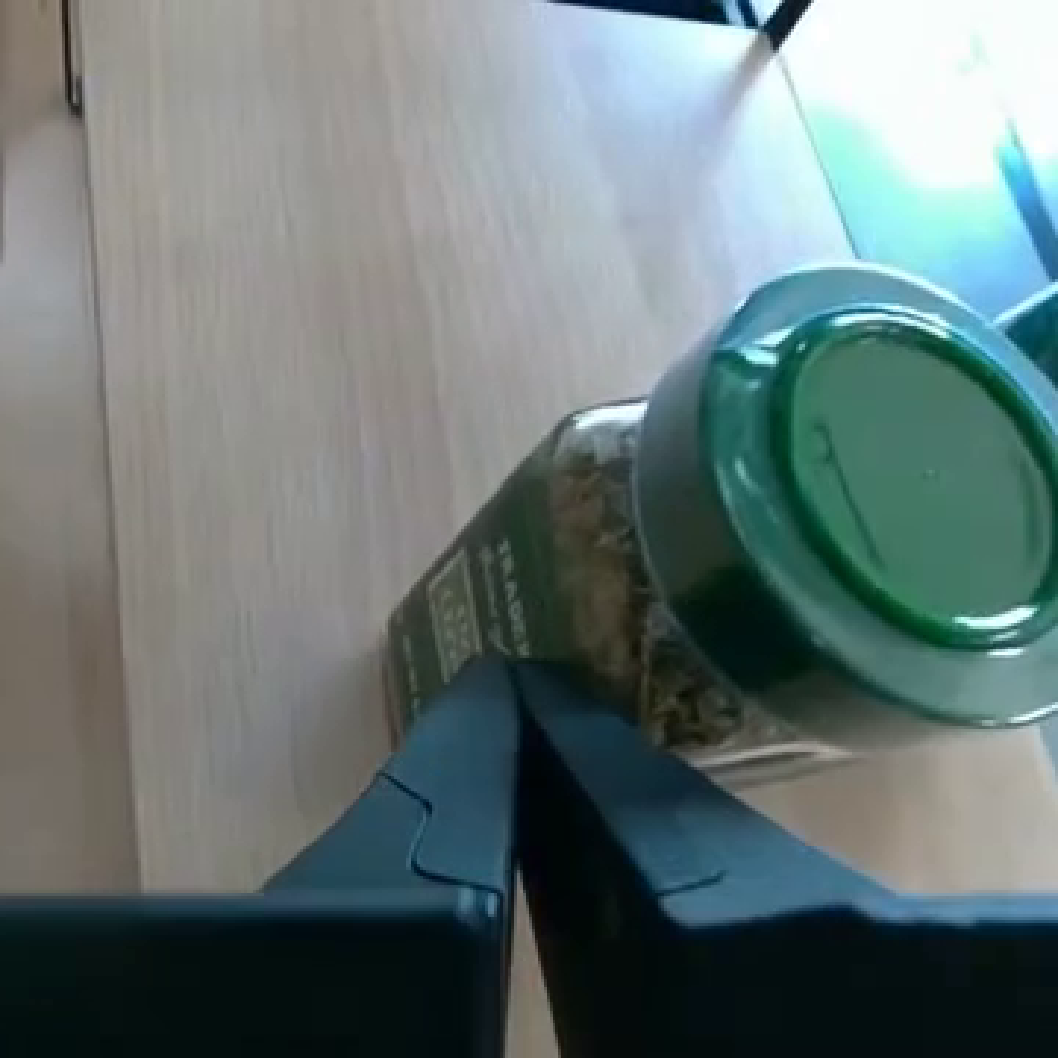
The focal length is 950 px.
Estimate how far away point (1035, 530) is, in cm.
9.4
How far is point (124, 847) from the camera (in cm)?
19.0
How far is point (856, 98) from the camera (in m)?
1.698
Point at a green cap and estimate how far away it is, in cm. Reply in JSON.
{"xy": [930, 483], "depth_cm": 9.2}
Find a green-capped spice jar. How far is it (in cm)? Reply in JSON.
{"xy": [806, 542], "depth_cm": 8.6}
